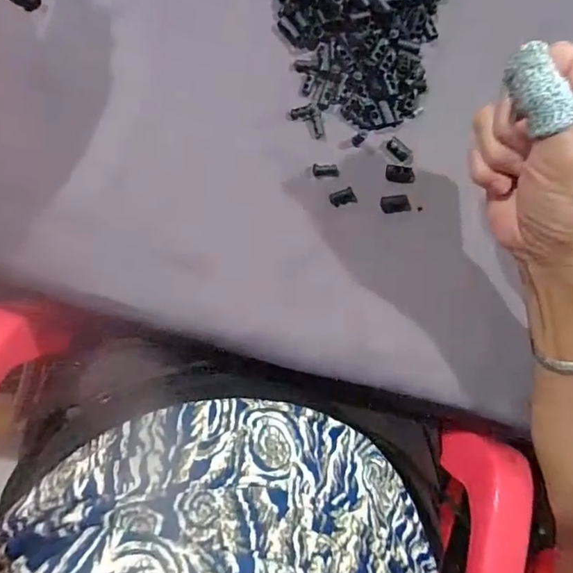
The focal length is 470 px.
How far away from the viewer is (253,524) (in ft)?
0.88

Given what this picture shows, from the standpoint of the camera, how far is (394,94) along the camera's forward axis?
330mm

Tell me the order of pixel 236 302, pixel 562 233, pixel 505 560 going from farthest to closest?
pixel 505 560 > pixel 236 302 > pixel 562 233

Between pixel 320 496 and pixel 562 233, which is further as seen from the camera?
pixel 320 496

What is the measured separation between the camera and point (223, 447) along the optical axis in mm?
306

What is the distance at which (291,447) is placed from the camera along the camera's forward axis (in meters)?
0.31

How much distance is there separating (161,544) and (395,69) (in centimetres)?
32.6

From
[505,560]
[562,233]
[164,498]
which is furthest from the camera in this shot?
[505,560]

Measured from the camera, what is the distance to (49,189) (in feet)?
1.01

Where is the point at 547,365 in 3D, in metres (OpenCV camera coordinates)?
(0.162, 0.048, 0.292)

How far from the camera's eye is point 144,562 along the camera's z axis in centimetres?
22.5

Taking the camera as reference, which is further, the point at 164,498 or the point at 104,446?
the point at 104,446

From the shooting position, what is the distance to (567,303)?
27.0 centimetres

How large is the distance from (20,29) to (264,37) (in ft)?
0.55

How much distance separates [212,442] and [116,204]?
16.7 centimetres

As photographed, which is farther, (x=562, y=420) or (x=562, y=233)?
(x=562, y=420)

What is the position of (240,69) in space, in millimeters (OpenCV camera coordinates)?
(-32, -154, 324)

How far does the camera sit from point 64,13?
319 millimetres

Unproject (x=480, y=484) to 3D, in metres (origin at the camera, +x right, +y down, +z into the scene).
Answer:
(0.160, 0.161, 0.393)

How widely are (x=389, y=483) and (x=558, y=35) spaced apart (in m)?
0.48

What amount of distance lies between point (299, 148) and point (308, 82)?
4.9cm

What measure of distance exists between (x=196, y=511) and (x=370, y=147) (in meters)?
0.26

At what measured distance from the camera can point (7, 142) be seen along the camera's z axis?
0.31 m
